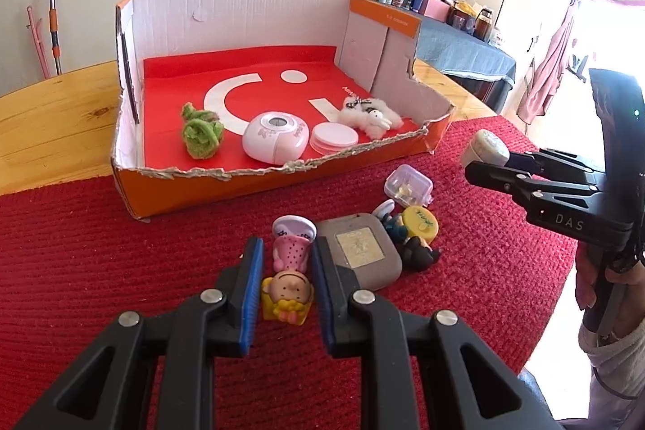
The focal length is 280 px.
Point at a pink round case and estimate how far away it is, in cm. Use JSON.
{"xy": [275, 142], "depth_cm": 18.4}
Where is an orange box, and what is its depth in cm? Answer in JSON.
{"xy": [215, 192], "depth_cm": 15.6}
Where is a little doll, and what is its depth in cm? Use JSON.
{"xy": [289, 279], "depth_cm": 10.8}
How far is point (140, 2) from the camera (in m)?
0.218
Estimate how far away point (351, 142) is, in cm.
21.3
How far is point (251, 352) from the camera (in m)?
0.113
